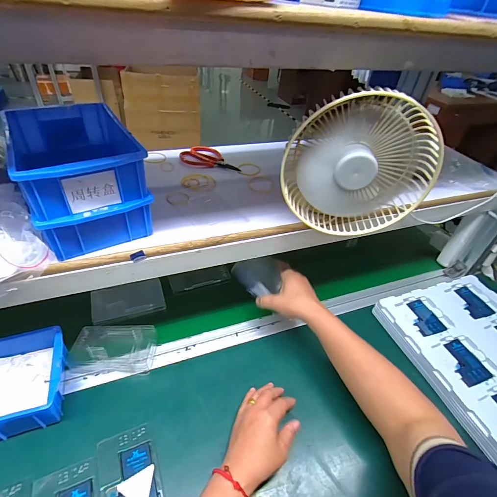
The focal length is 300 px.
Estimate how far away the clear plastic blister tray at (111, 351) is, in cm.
52.6
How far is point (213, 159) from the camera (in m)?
0.606
